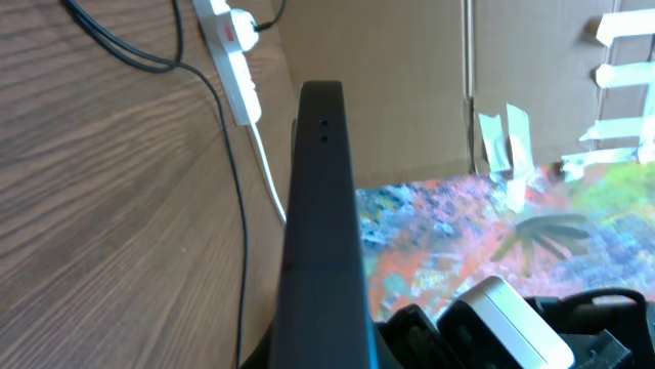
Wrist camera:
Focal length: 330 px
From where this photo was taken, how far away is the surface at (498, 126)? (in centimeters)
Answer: Approximately 86.3cm.
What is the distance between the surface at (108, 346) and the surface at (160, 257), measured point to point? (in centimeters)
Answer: Approximately 8.1cm.
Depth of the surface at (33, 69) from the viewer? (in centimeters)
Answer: Approximately 21.0cm.
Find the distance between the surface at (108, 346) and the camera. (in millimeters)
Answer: Approximately 236mm.
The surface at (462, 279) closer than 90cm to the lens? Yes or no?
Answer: No.
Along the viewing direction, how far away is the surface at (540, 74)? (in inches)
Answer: Approximately 31.3in.
